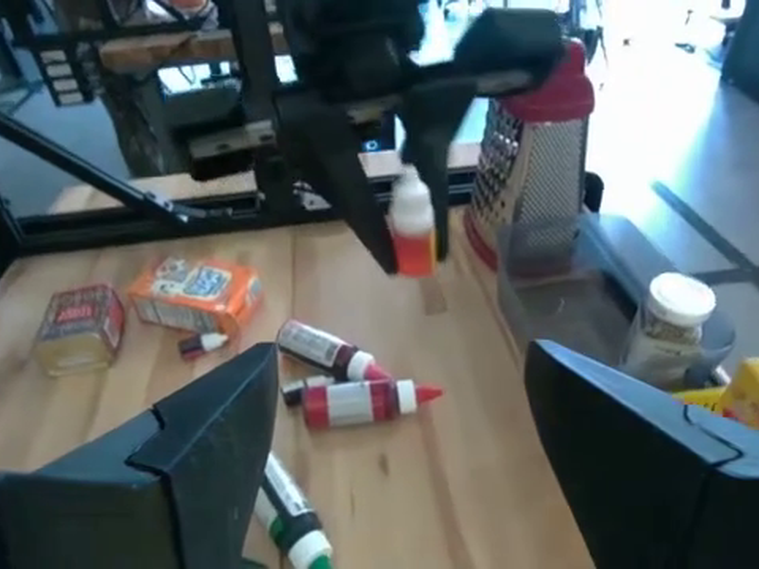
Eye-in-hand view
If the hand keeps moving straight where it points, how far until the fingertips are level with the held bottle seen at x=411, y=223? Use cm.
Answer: ~11 centimeters
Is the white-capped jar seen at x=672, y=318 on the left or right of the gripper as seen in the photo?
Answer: right
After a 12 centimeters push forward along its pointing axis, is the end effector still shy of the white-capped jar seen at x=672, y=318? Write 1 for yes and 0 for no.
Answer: 1
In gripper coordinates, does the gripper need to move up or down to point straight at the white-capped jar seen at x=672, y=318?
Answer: down
